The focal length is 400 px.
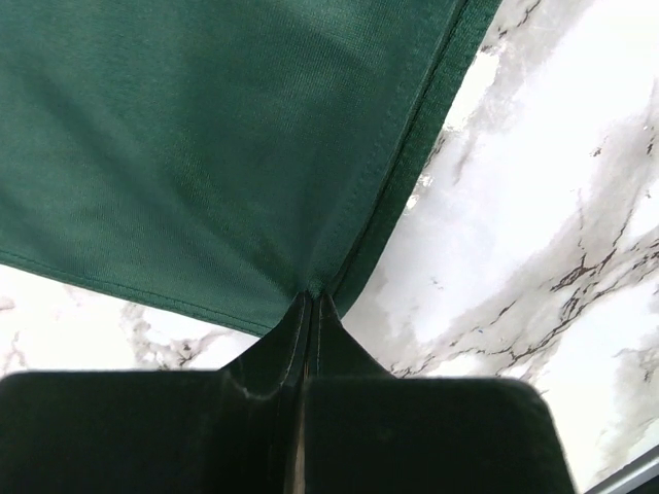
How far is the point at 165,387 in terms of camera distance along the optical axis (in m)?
0.033

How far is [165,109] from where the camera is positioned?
122mm

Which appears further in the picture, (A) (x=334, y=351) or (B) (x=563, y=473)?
(A) (x=334, y=351)

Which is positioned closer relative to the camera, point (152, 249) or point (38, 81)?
point (38, 81)

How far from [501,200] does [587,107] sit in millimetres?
35

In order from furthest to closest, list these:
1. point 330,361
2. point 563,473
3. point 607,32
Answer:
point 607,32
point 330,361
point 563,473

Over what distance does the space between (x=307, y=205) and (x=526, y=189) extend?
0.071 meters

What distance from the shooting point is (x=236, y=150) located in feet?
0.420

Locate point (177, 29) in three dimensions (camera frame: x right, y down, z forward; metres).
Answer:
(-0.042, -0.061, 0.109)

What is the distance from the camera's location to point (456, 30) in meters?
0.106

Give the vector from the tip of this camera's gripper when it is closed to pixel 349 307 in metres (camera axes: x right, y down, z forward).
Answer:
(0.013, 0.003, 0.006)

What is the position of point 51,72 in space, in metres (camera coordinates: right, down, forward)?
(-0.083, -0.053, 0.117)

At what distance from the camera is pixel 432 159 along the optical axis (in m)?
0.125

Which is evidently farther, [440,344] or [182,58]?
[440,344]

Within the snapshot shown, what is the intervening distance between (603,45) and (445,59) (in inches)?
1.63

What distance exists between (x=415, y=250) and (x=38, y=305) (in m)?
0.158

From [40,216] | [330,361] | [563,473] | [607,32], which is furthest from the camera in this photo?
[40,216]

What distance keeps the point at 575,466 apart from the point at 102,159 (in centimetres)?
25.7

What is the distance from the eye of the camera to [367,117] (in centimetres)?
11.9

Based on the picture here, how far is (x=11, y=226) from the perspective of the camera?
14.8 cm

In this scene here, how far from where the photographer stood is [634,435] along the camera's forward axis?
0.190 meters

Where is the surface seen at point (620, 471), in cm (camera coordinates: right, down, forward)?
(14.9, 11.4, 20.6)

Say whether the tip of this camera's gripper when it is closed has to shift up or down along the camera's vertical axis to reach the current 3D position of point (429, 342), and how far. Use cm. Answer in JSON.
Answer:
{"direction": "down", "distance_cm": 1.8}

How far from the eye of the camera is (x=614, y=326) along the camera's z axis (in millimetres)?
155

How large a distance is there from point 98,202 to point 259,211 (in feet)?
0.191

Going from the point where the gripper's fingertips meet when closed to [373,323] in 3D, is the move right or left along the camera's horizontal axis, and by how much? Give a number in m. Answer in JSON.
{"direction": "right", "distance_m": 0.023}

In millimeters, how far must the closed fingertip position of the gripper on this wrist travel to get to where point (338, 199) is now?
40
